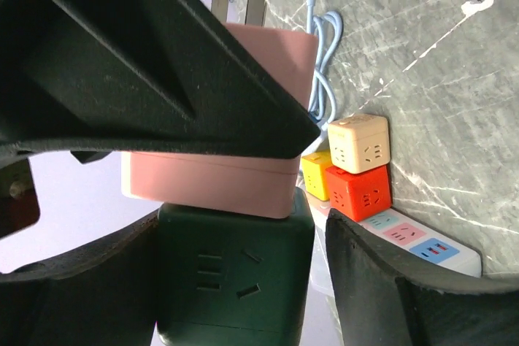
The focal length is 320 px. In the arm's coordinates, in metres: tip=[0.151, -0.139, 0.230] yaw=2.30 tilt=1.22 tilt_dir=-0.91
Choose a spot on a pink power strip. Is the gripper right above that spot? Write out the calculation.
Pink power strip: at (244, 185)
Where the gripper would land: right of the picture
Gap right in the picture ≈ 0.019 m, after correcting for the viewing angle (in raw pixels, the point is left of the landing spot)
Gap up in the picture ≈ 0.044 m
Picture right, in the arm's axes = (cos(yaw), sin(yaw)) = (cos(2.30), sin(2.30)) = (-0.666, 0.746)
Picture up, in the arm's axes = (-sin(yaw), cos(yaw)) = (-0.746, -0.666)
Move = gap right × picture right + gap up × picture up = 0.019 × (-0.666, 0.746) + 0.044 × (-0.746, -0.666) = (-0.045, -0.015) m
New position = tip + move = (0.151, -0.139) + (-0.045, -0.015) = (0.106, -0.154) m
Distance to move = √((-0.045)² + (-0.015)²) = 0.047 m
Lined up (within 0.02 m)? 0.047 ≥ 0.02, so no
